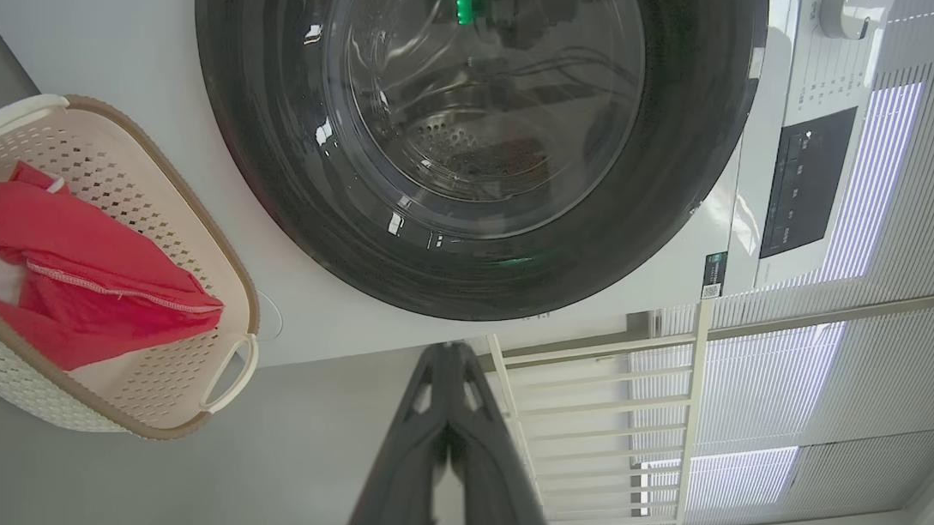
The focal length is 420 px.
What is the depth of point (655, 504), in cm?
256.9
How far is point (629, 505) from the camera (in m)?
2.640
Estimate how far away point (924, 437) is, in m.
2.067
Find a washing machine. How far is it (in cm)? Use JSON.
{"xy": [504, 158], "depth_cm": 47.2}
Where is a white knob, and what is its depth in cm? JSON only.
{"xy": [855, 6], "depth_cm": 34.6}
